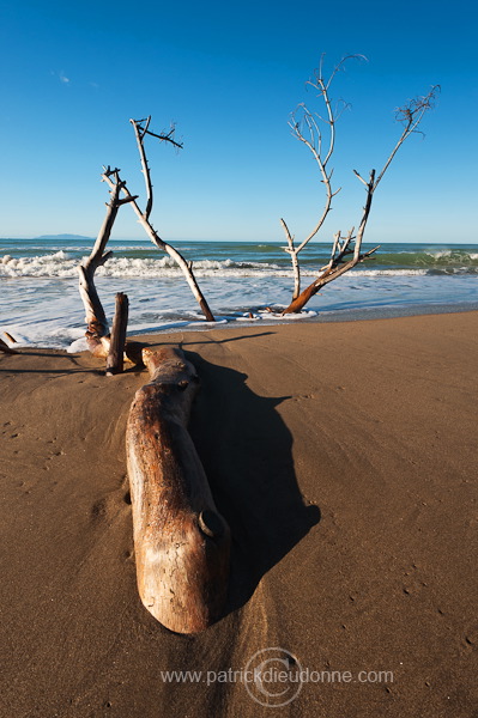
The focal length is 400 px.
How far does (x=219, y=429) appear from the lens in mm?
3527

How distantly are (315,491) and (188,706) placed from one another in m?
1.41

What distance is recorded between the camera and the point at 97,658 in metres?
1.73

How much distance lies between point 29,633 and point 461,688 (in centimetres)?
187

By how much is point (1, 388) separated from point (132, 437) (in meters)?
2.82

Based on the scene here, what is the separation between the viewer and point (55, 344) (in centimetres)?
682

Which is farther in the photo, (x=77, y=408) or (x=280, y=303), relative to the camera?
(x=280, y=303)

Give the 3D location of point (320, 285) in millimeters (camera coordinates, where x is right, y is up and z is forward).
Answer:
(2013, 1820, 9781)

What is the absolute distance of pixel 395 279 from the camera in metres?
19.2

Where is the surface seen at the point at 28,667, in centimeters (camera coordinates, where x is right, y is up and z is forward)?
(-90, -132, 170)

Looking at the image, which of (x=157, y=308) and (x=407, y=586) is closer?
(x=407, y=586)

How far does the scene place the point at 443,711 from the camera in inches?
59.2

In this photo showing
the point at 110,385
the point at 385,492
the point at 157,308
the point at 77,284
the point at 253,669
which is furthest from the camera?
the point at 77,284

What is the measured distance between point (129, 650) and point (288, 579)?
2.65ft

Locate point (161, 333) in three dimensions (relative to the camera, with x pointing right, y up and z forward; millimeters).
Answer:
(-1506, 498, 7656)

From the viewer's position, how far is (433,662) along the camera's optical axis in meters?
1.66

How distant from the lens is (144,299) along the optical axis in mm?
12312

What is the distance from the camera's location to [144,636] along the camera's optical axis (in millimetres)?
1812

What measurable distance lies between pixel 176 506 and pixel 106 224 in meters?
6.91

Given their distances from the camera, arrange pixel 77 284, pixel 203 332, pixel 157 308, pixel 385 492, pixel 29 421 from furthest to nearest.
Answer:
pixel 77 284 → pixel 157 308 → pixel 203 332 → pixel 29 421 → pixel 385 492

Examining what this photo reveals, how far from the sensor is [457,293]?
1402 centimetres

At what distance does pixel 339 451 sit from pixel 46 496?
217cm
